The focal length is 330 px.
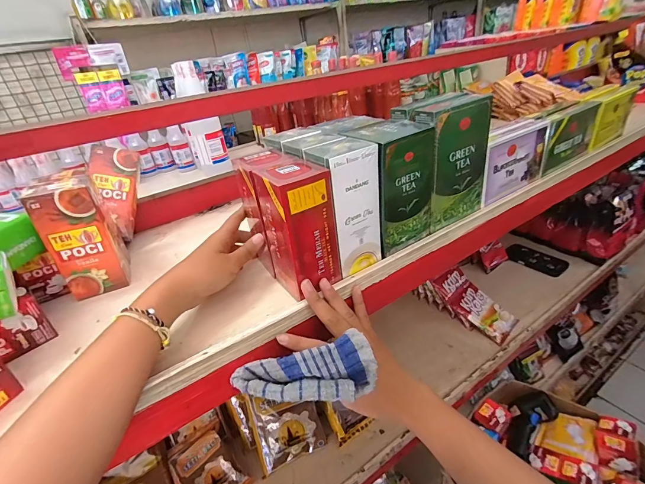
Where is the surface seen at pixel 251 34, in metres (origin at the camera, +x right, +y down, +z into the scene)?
(-0.411, -1.207, 1.938)

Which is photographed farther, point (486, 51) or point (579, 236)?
point (486, 51)

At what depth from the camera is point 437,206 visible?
0.43 meters

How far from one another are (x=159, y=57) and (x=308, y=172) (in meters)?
1.90

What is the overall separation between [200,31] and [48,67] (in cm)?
73.0

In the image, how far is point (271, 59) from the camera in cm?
166.0

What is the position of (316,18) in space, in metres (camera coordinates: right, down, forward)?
(-0.034, -1.341, 2.000)

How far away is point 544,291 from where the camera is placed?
0.91 metres

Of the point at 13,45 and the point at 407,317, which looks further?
the point at 13,45

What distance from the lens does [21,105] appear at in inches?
60.24

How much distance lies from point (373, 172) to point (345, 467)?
1.727 ft

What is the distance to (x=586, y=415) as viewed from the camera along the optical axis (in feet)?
2.33

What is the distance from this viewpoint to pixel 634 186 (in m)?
0.93

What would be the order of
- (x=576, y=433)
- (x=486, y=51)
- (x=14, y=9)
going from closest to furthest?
(x=576, y=433) → (x=486, y=51) → (x=14, y=9)

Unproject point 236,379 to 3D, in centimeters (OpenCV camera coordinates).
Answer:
(-7.6, 12.2, 29.5)

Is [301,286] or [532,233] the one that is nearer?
[301,286]

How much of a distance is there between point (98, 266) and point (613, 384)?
2.16 meters

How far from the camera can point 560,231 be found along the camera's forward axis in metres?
1.00

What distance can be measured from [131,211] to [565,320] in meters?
1.33

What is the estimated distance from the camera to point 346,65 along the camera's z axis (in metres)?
1.03

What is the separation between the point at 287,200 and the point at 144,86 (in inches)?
58.89

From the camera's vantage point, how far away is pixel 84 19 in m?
1.23

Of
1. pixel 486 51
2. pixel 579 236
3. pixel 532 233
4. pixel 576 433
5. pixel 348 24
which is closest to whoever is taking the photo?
pixel 576 433
